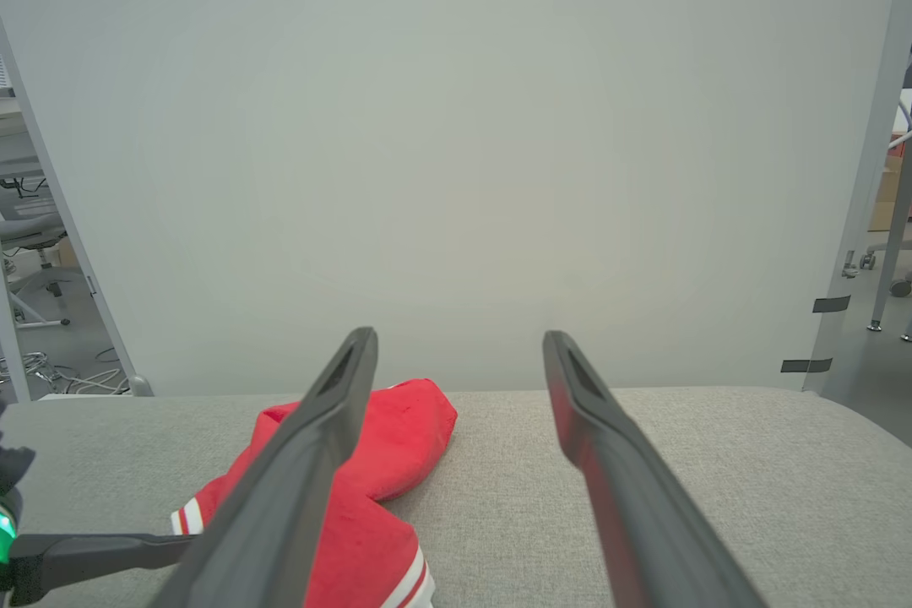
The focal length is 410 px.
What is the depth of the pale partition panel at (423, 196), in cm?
60.8
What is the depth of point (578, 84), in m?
0.490
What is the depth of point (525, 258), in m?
0.585
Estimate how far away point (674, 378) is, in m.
0.614
